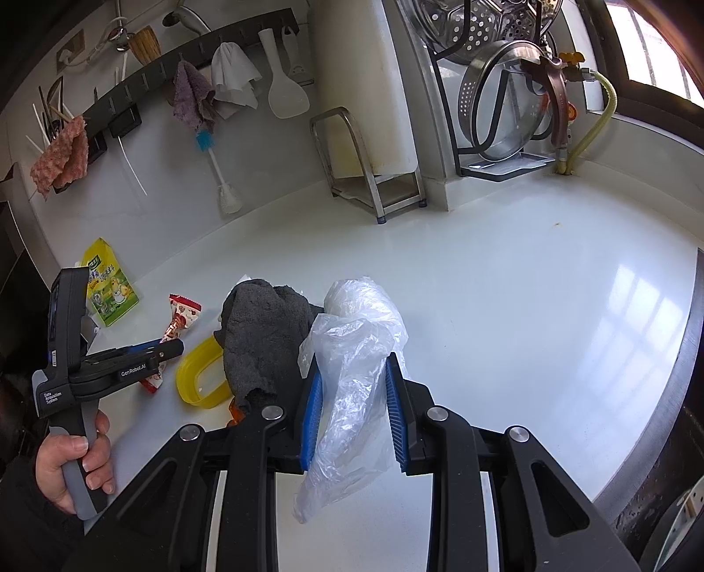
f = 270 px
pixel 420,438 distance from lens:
7.0 centimetres
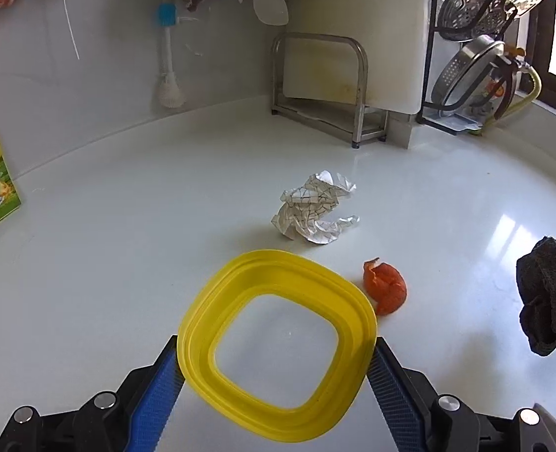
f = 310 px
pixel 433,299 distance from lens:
21.7 centimetres
